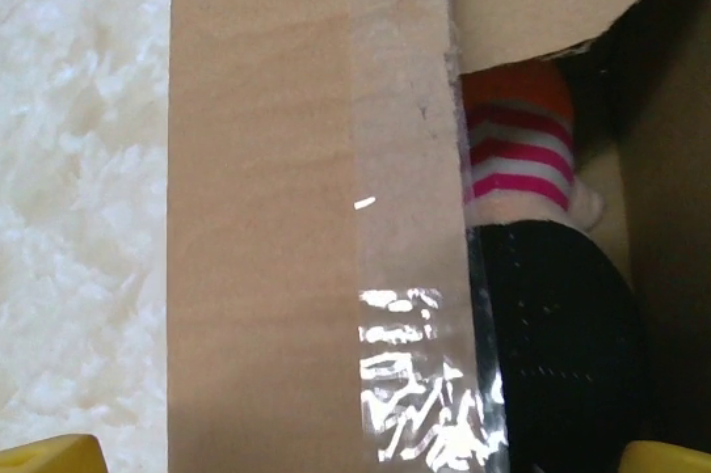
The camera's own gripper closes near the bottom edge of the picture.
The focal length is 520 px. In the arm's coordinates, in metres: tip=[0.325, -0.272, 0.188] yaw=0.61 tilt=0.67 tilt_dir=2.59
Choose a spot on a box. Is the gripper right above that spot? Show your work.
Box: pixel (316, 112)
Spot straight below the gripper: (373, 456)
Offset right in the picture ≈ -0.012 m
Offset up in the picture ≈ 0.073 m
Picture right, in the arm's axes = (cos(yaw), sin(yaw)) = (cos(0.61), sin(0.61)) = (0.820, 0.573)
Picture up, in the arm's axes = (-sin(yaw), cos(yaw)) = (-0.573, 0.820)
Move = offset right · picture right + offset up · picture up = -0.012 · (0.820, 0.573) + 0.073 · (-0.573, 0.820) = (-0.052, 0.053) m
Target = tip + move = (0.325, -0.272) + (-0.052, 0.053) = (0.273, -0.219) m
Length of the move = √((-0.052)² + 0.053²) = 0.074 m
Lined up (within 0.02 m)? 0.074 ≥ 0.02, so no
